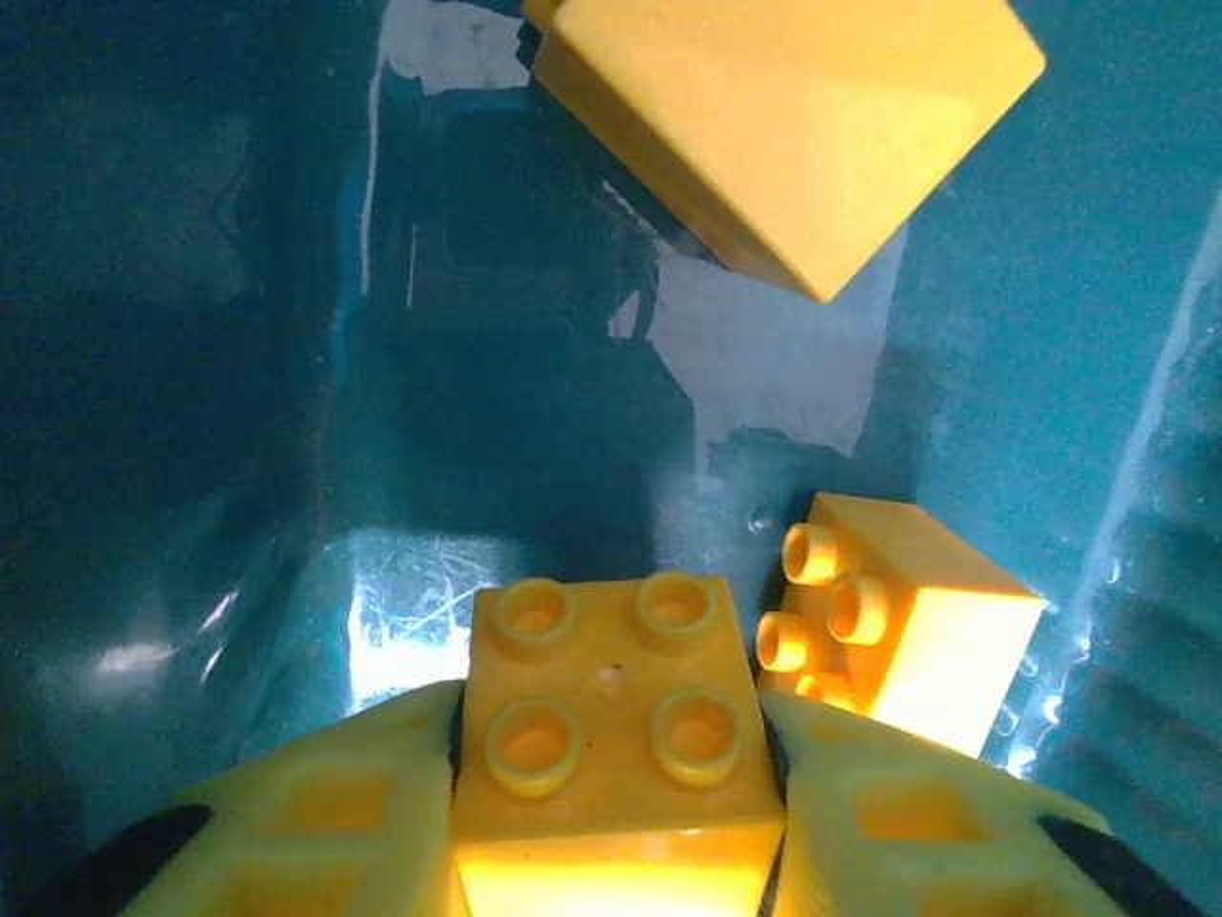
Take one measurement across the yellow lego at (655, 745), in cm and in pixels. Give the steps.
Physical size: about 3.1 cm
Edge pixels: (463, 745), (768, 745)
Apparent size = 768 - 463 = 305 px
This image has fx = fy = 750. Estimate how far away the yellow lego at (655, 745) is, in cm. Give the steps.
Depth = focal length * physical size / apparent size = 750 * 3.1 / 305 = 7.6 cm
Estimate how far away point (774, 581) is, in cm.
12.6
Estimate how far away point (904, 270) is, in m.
0.11
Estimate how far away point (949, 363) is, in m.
0.12
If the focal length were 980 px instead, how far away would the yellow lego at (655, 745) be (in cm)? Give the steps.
Depth = focal length * physical size / apparent size = 980 * 3.1 / 305 = 10.0 cm
